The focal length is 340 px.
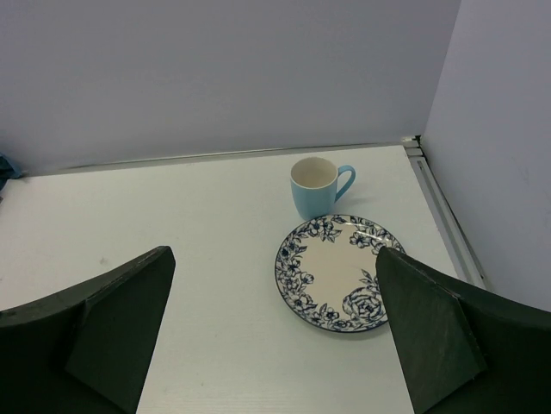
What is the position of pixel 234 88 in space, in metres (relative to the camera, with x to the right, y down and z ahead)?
(-0.077, -0.238, 0.689)

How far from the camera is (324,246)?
1.961 feet

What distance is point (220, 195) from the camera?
0.708 metres

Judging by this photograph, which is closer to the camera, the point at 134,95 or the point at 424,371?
the point at 424,371

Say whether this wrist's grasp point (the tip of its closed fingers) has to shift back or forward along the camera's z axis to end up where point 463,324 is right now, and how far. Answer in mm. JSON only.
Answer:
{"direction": "back", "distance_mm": 71}

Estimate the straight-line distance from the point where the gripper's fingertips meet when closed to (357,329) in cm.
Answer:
38.9

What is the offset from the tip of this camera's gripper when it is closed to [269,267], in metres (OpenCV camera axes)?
(-0.006, 0.085, 0.432)

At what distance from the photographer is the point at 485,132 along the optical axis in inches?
21.40

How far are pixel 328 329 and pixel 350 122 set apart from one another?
0.460 m

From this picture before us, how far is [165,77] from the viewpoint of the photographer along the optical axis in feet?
2.192

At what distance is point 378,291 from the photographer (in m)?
0.530

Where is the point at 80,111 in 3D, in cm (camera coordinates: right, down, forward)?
(-41.3, -20.2, 72.3)

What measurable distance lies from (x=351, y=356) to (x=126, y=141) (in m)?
0.656

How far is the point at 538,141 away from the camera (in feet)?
1.423

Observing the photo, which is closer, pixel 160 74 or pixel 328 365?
pixel 328 365

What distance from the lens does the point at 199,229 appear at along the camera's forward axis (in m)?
0.651

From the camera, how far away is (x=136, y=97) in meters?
0.700

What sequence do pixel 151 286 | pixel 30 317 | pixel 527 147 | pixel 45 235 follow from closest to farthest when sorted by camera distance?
pixel 30 317
pixel 151 286
pixel 527 147
pixel 45 235

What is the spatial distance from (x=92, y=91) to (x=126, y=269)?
2.319 feet

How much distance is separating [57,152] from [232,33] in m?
0.520

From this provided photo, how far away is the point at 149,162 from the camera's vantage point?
0.807 m

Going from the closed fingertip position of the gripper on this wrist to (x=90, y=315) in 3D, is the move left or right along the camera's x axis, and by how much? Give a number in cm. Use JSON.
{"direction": "left", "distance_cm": 4.6}

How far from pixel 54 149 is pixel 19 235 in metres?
0.226

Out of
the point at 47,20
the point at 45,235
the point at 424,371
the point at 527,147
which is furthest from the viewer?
the point at 45,235

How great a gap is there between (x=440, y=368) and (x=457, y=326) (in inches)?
0.69

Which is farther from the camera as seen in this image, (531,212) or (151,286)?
(531,212)

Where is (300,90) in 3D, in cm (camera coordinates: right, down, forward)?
(5.8, -23.5, 69.5)
